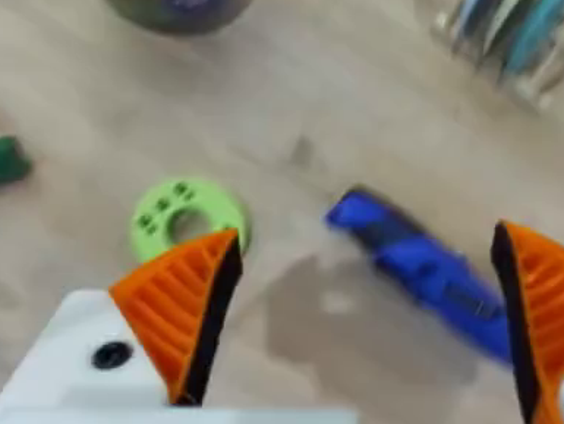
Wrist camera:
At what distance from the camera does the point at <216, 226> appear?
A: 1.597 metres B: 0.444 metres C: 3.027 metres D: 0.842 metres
B
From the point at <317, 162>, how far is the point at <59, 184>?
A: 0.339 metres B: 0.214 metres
B
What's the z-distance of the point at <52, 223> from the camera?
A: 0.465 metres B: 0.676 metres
A
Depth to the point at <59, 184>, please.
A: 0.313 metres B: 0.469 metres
B
